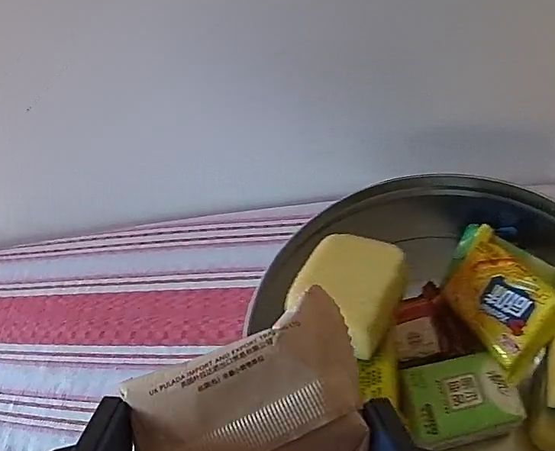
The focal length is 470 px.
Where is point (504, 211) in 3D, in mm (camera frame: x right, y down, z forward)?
(165, -14, 315)

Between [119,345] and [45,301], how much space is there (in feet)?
0.341

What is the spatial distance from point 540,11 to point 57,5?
0.369 meters

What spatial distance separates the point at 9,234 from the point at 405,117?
422 millimetres

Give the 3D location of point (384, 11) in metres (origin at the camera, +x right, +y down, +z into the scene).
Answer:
(0.080, -0.160, 0.317)

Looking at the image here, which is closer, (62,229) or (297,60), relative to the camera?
(297,60)

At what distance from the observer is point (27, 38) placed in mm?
316

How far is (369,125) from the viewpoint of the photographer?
1.267 ft

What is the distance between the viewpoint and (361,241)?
25.3 centimetres

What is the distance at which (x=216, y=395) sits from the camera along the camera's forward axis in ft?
0.331

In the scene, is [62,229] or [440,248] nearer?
[440,248]

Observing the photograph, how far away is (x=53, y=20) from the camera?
1.013 ft

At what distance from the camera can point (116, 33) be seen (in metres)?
0.323

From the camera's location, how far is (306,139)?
1.304 ft

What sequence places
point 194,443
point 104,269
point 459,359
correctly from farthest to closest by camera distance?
point 104,269 → point 459,359 → point 194,443

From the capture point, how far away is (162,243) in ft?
1.391

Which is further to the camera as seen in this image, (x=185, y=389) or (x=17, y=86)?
(x=17, y=86)

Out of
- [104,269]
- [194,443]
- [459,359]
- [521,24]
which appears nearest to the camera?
[194,443]

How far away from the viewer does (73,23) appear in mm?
313

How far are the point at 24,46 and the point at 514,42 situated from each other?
0.388m

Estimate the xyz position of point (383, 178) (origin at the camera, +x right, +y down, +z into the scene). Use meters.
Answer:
(0.097, -0.044, 0.423)

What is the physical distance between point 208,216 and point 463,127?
25.3cm

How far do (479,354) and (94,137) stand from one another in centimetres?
34.4
